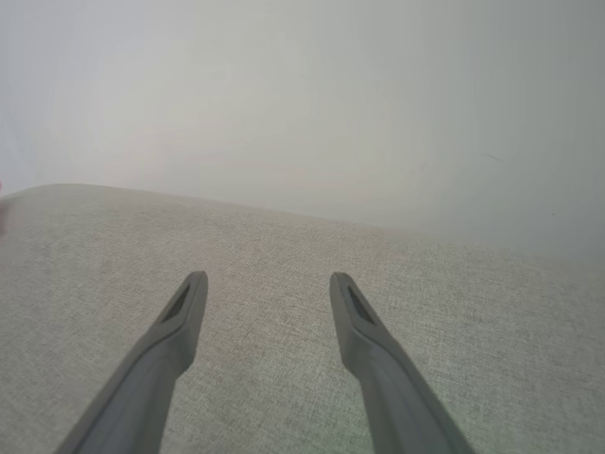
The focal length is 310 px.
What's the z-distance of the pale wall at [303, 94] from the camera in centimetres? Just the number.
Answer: 42
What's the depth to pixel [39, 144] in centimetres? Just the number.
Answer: 67
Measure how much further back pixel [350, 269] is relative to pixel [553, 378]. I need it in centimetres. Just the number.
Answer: 7
